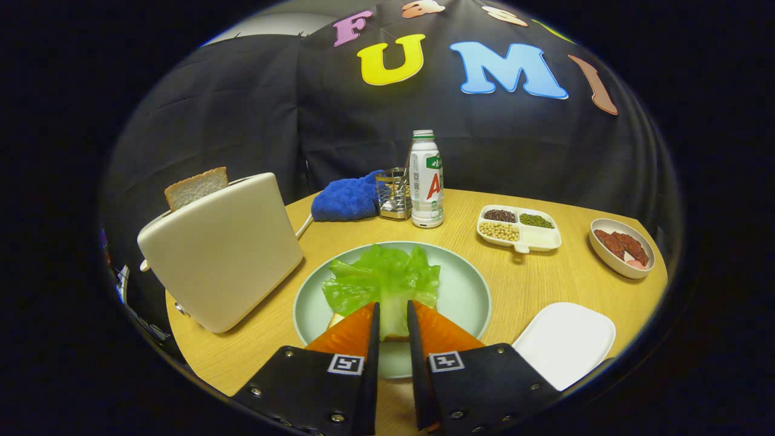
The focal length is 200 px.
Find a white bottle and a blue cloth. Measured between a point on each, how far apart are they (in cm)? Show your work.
White bottle: pixel (426, 171), depth ≈ 33.3 cm
Blue cloth: pixel (346, 201), depth ≈ 43.2 cm
Offset across the image ≈ 17.0 cm
Depth offset = 43.2 - 33.3 = 9.9 cm
Total distance = sqrt(offset across the image^2 + depth offset^2) = sqrt(17.0^2 + 9.9^2) = 19.7 cm
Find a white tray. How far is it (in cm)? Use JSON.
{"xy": [539, 240], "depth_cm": 28.1}
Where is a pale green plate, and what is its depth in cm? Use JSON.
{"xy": [464, 304], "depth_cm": 19.2}
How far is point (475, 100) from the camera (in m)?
0.467
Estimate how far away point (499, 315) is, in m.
0.179
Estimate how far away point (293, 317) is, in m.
0.161
